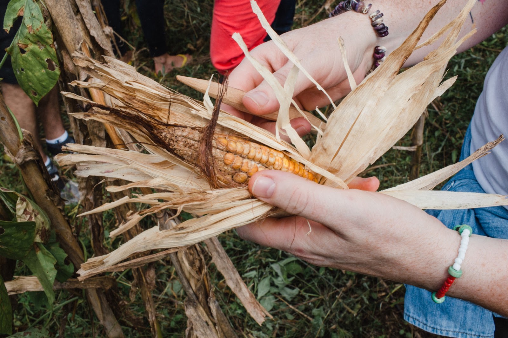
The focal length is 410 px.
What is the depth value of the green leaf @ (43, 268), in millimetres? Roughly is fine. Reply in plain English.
I'd say 338 millimeters.

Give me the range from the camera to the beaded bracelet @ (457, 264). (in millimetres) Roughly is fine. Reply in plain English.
It's about 325 millimeters away.

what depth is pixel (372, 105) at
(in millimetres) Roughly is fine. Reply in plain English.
I'd say 345 millimeters.

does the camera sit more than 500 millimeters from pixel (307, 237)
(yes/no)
No

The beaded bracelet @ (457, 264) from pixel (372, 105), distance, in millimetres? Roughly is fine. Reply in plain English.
It comes to 146 millimeters.

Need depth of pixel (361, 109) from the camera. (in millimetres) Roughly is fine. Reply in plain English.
Around 346 millimeters.

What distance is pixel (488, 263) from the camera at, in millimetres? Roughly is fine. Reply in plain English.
326 millimeters or so.

